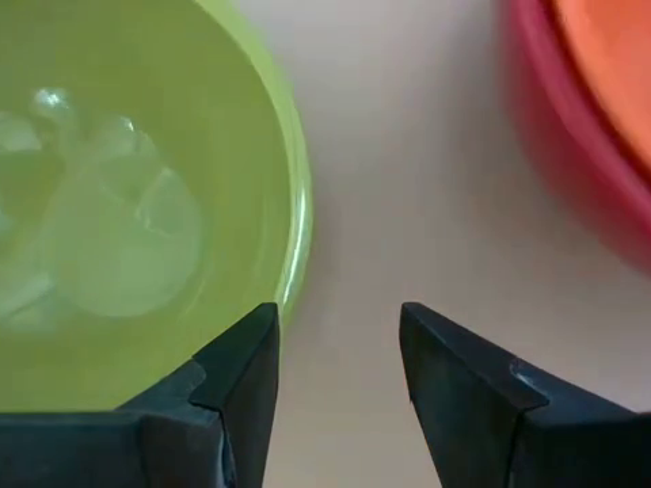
The camera sees the point at <50, 41> at a depth of 16.9 centimeters.
Taking depth into account, the point at <334, 157> and the point at <296, 95> are 4.0 centimeters apart.
The point at <334, 157> has a depth from the camera of 22.9 centimeters.
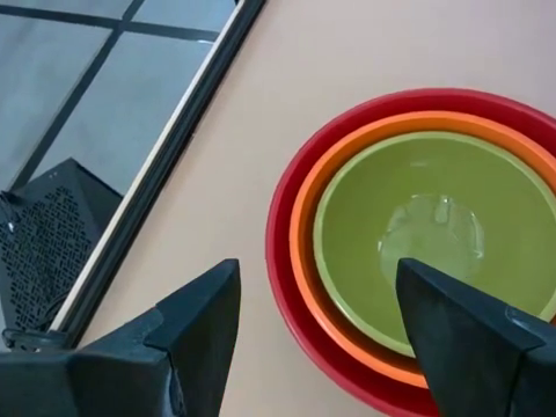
The camera sees the point at <425, 21> at a depth of 51.2 centimeters.
Taking depth into account, the point at <287, 63> and the point at <309, 320> are 38.8 centimeters apart.
The point at <194, 360> has a depth from the camera of 6.9 centimeters.
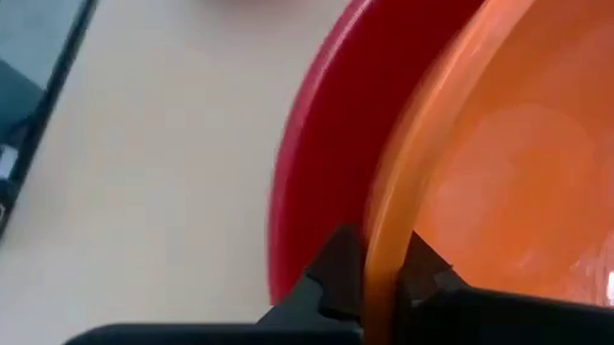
The camera sees the point at <509, 58> at a depth of 11.5 centimeters.
Taking depth into account, the point at <80, 319> and the point at <602, 3> are 33.4 centimeters apart.
The point at <80, 319> has a depth from the camera of 28.0 centimeters.
